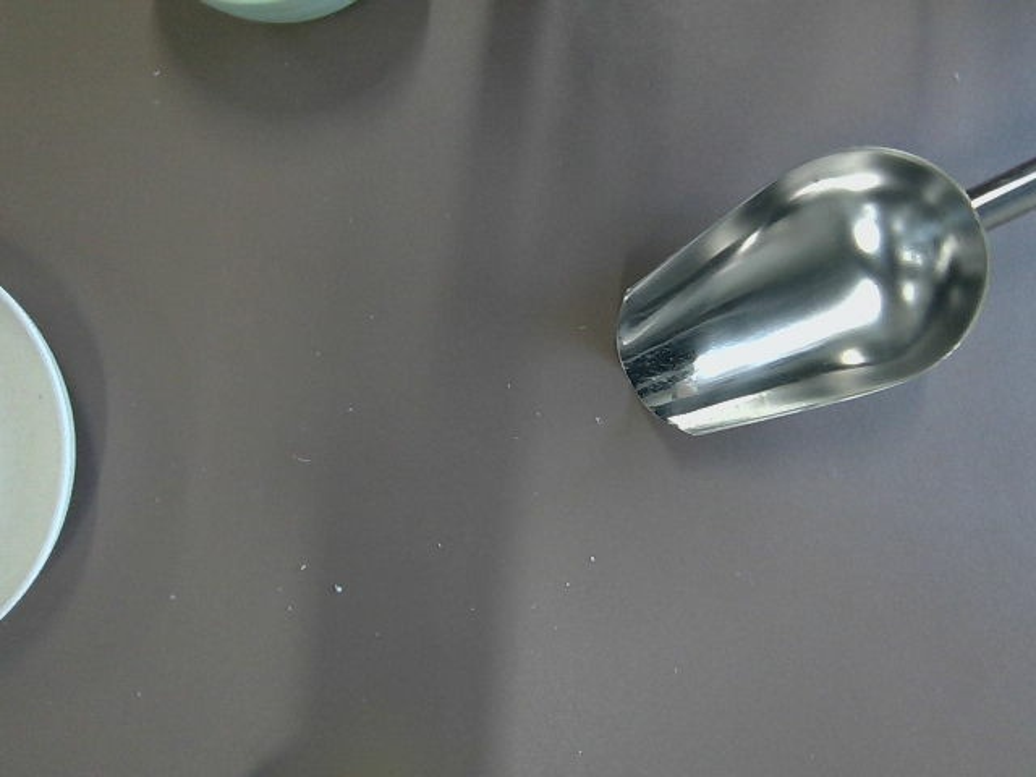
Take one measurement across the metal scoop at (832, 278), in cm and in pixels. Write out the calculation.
True span: about 9.8 cm
Endpoints: (801, 166), (864, 394)
Apparent span = sqrt((864 - 801)^2 + (394 - 166)^2) = 237 px
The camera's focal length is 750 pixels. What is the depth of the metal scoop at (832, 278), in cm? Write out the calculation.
Distance = focal length * true span / apparent span = 750 * 9.8 / 237 = 31.0 cm
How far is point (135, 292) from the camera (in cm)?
35.7
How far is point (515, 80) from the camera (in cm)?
34.9
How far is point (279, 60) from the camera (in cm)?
35.6
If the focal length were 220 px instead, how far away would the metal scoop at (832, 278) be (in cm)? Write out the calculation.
Distance = focal length * true span / apparent span = 220 * 9.8 / 237 = 9.1 cm
